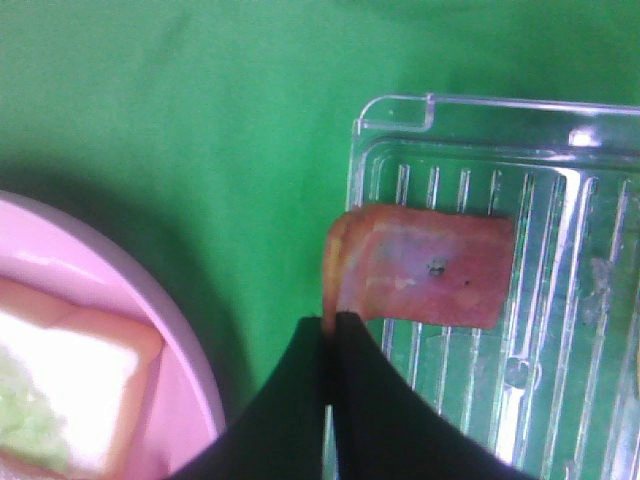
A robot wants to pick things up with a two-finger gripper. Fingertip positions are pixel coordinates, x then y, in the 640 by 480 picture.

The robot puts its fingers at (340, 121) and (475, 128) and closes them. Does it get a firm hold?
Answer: Yes

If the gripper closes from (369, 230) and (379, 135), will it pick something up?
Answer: No

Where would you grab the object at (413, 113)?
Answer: [[402, 168], [412, 67]]

